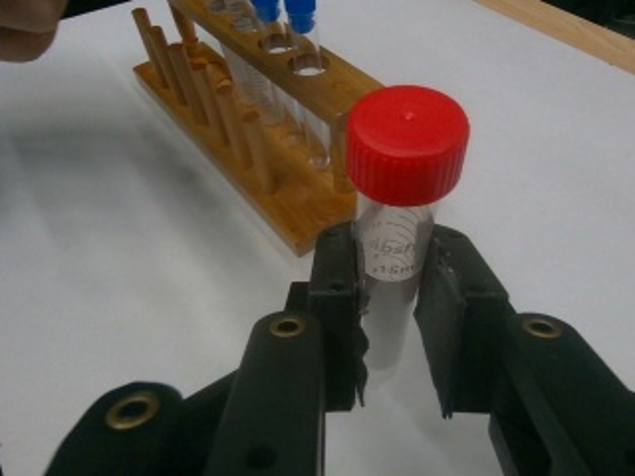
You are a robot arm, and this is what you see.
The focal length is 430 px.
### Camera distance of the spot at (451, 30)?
41.0 cm

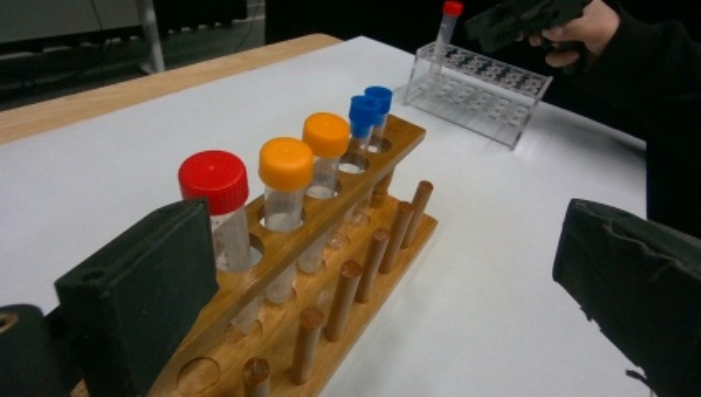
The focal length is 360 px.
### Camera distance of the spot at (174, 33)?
217.0 cm

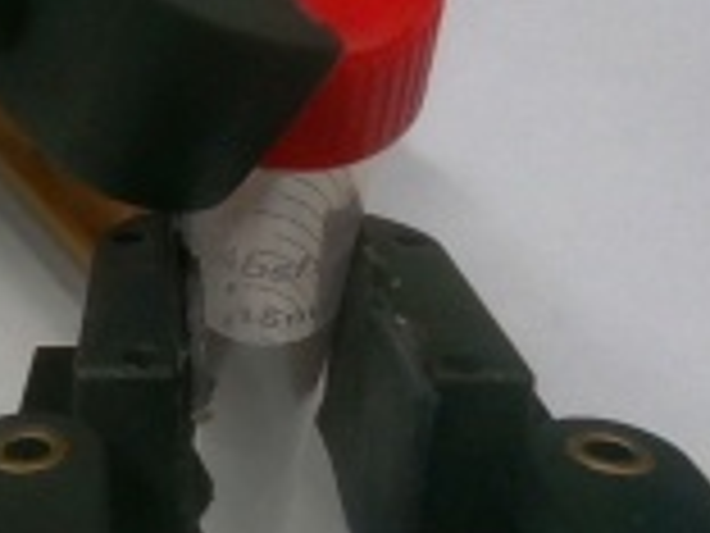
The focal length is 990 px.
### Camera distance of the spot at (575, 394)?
25.1 cm

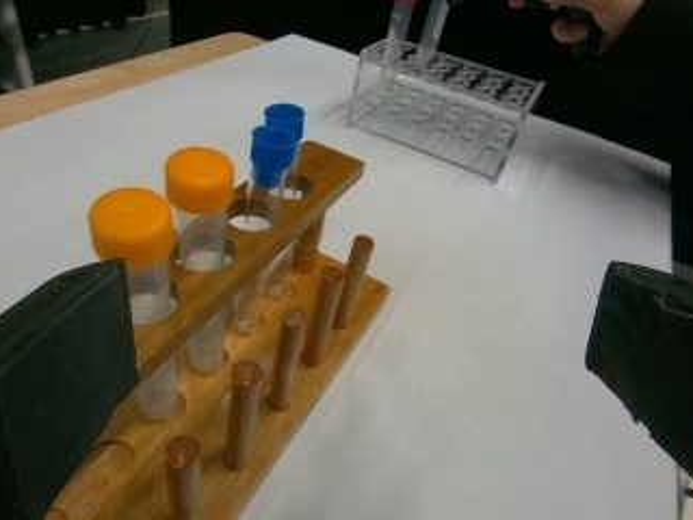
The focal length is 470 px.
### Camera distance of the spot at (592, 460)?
23.5 cm

